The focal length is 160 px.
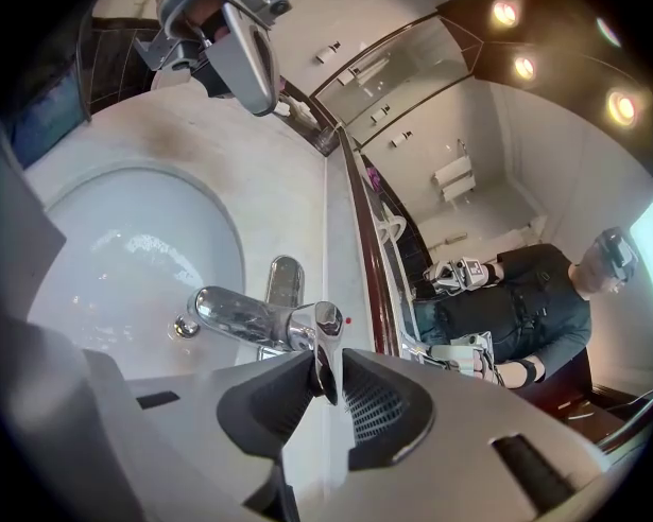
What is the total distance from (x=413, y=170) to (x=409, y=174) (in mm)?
55

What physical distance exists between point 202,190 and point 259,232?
13.0cm

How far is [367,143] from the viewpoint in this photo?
42.78 inches

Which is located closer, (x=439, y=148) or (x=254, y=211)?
(x=254, y=211)

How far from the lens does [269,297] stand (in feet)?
0.762

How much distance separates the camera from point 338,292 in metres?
0.296

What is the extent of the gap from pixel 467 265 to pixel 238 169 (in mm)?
659

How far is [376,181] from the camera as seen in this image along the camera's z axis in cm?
123.3

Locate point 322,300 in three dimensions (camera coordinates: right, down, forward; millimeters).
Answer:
(-8, 77, 306)

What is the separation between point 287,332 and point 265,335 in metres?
0.022

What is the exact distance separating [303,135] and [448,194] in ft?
4.790

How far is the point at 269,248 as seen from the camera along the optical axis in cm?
27.2

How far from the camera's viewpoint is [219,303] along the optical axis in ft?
0.346

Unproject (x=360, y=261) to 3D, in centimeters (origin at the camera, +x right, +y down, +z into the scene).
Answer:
(6.1, 0.1, 28.3)

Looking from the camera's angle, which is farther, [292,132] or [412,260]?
[412,260]

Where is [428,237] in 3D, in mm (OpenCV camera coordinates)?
(1126, -269, 1588)

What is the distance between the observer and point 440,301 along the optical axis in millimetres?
598

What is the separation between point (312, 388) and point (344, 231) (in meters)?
0.311

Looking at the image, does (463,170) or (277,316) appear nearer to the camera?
(277,316)

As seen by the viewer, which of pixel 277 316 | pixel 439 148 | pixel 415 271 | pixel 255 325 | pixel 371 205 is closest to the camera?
pixel 255 325

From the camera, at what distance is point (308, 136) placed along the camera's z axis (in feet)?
2.182

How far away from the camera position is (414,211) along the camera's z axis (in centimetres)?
159.2

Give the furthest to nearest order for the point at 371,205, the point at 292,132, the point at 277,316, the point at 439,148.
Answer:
the point at 439,148, the point at 292,132, the point at 371,205, the point at 277,316
